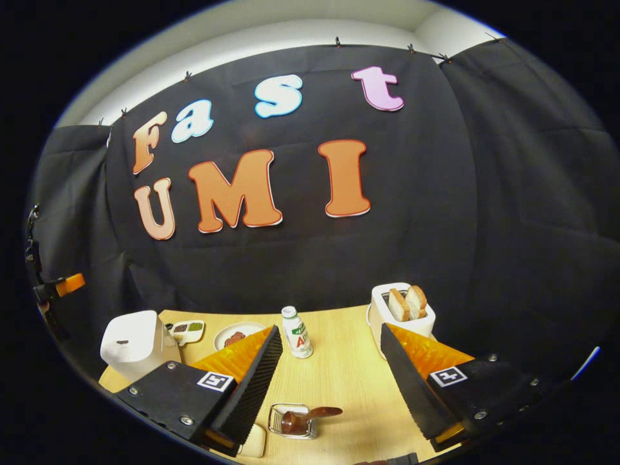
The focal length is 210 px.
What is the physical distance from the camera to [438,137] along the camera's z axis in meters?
0.600

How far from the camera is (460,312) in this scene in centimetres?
71.2

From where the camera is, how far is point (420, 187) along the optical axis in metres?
0.660

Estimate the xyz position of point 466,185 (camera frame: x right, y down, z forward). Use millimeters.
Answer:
(615, -220, 629)

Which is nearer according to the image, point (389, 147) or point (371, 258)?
point (389, 147)

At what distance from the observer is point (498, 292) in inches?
20.07

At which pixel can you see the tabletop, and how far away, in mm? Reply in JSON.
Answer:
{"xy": [338, 381], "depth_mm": 380}

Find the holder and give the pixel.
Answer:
[292, 422]

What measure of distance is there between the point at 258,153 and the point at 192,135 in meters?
0.342

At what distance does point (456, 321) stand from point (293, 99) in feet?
4.300

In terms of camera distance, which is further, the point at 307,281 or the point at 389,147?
the point at 307,281

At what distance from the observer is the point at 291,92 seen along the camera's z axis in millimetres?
615

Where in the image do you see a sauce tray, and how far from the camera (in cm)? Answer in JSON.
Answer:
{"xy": [186, 330], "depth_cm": 63.6}

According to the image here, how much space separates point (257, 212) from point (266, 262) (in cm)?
21.7

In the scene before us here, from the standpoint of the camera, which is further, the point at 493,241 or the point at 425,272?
the point at 425,272

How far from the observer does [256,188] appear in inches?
28.05

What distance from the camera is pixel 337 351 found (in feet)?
1.641

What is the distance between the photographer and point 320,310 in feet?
2.680

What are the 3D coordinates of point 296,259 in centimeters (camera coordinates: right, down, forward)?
(-5.0, 11.3, 76.5)

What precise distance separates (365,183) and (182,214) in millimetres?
748

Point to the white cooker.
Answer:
(131, 339)
